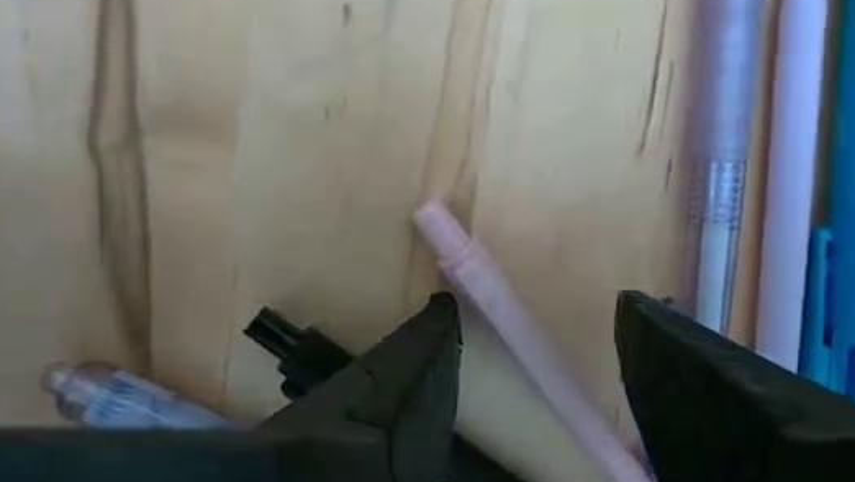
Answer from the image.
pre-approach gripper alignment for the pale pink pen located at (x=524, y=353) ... left 0.1in and down 0.3in
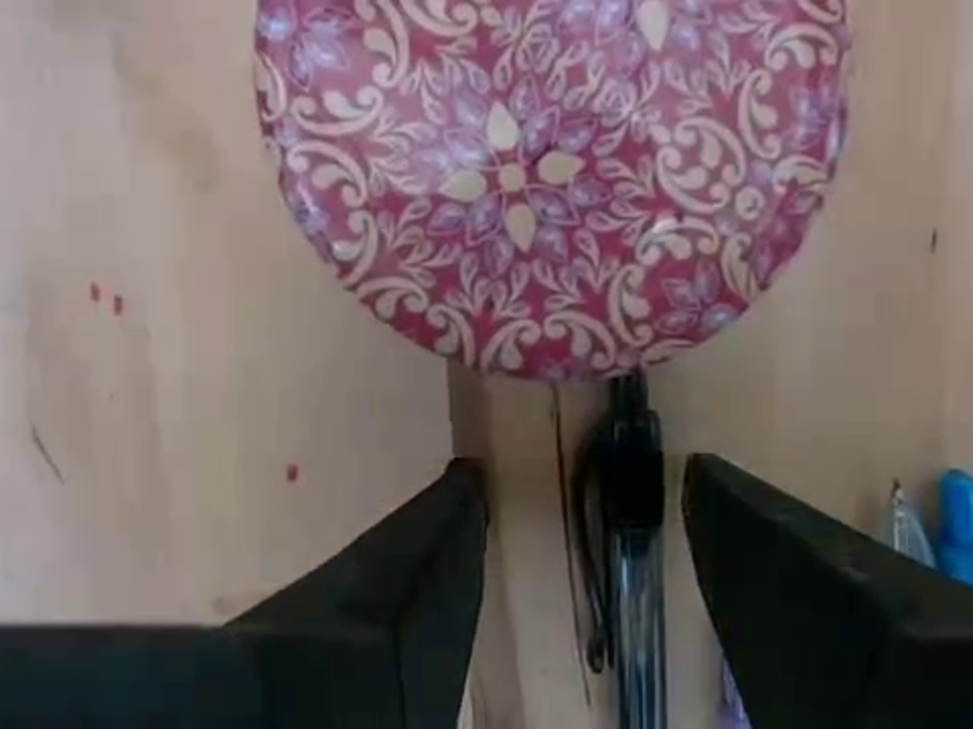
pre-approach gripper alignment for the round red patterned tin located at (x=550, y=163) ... left 0.3in and up 2.1in
